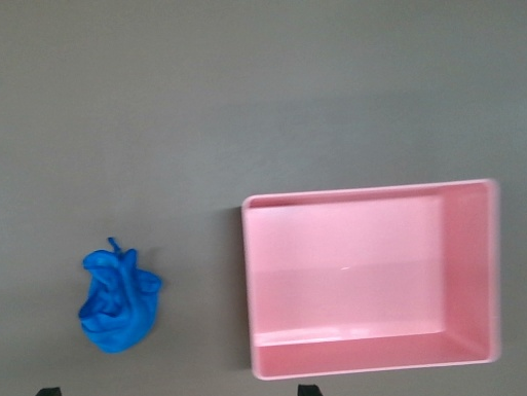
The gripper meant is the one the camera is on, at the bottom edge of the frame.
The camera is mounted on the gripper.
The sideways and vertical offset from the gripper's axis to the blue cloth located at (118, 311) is 4 in to the left and 3 in down.
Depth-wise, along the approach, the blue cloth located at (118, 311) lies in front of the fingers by 16 in.
